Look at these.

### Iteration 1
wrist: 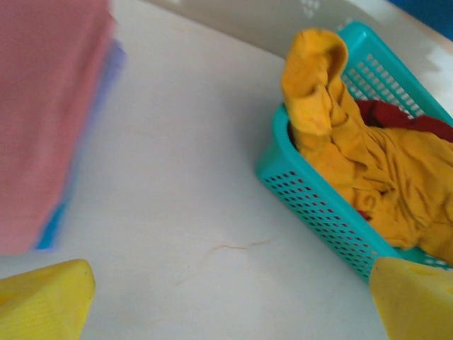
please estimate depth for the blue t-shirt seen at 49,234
19.8 cm.


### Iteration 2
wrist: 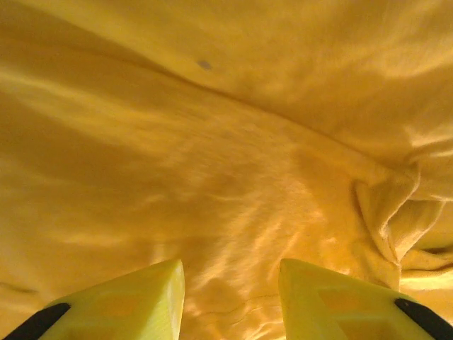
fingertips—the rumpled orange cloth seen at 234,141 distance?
4.8 cm.


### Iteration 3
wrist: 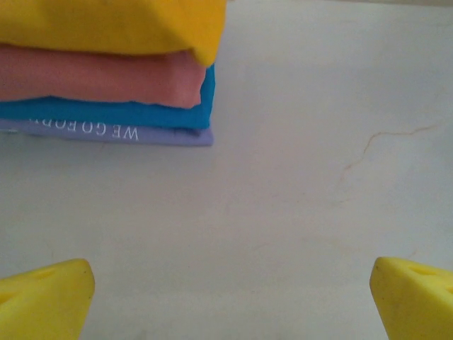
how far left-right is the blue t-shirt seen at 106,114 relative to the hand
Left 8.3 cm.

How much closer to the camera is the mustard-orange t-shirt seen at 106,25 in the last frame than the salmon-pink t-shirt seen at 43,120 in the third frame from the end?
2.8 cm.

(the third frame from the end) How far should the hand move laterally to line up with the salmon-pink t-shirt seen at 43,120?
Left 11.1 cm.

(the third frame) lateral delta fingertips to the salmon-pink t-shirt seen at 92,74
Left 7.6 cm.

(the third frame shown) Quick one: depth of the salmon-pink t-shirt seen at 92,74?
15.1 cm.

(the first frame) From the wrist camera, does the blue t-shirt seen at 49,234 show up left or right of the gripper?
Left.

